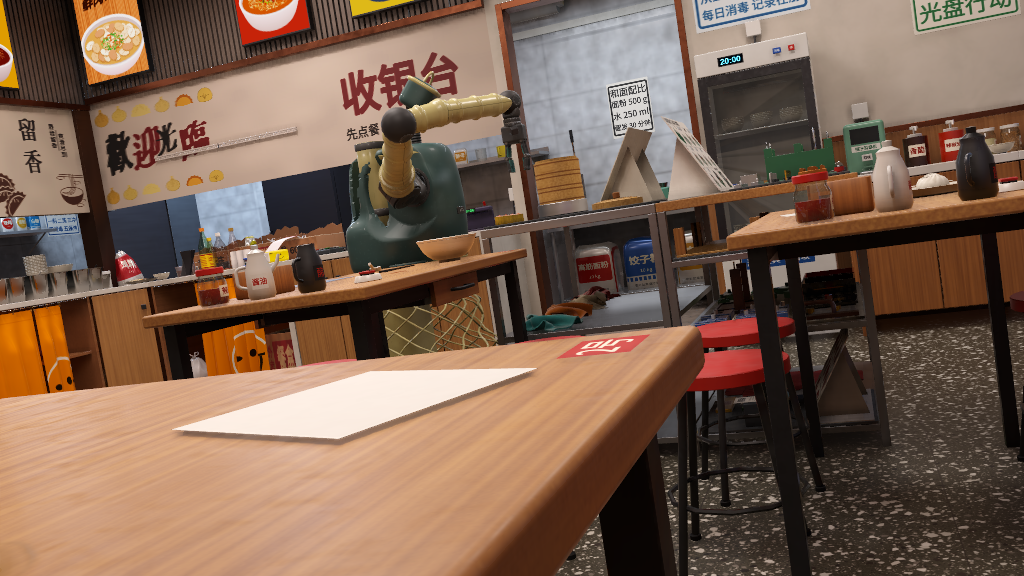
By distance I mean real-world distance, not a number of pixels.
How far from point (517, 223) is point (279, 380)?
2.441 m

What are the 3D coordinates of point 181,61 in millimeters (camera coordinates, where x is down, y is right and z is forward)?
(-1577, -2301, 6334)

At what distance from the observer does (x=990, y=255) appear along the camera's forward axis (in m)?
2.486

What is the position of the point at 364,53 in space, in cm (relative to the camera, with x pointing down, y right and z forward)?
(-151.5, -95.3, 587.7)

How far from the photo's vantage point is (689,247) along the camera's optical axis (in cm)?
686.4

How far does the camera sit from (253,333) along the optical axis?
5.721 meters

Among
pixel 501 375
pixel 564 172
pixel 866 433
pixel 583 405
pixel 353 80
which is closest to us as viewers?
pixel 583 405

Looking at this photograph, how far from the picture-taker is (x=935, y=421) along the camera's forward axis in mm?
2890

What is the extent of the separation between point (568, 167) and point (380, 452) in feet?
10.078

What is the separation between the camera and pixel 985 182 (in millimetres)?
1594

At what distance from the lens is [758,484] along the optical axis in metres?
2.546

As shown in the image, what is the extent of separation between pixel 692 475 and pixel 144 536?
1984 millimetres

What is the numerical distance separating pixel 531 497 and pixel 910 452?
2637 mm

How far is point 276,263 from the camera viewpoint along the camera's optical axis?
2169 mm

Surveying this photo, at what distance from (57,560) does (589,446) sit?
0.180m

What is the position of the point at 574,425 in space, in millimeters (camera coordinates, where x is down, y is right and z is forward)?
(54, 25, 359)

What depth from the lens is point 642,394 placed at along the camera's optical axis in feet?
1.373

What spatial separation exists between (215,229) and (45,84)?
2594 millimetres

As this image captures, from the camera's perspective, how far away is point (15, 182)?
6.049m

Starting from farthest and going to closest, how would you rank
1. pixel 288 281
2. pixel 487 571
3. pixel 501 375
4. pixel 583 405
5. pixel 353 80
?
pixel 353 80 → pixel 288 281 → pixel 501 375 → pixel 583 405 → pixel 487 571

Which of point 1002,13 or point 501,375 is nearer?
point 501,375

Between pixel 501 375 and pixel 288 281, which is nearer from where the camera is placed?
pixel 501 375

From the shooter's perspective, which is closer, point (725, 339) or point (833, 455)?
point (725, 339)
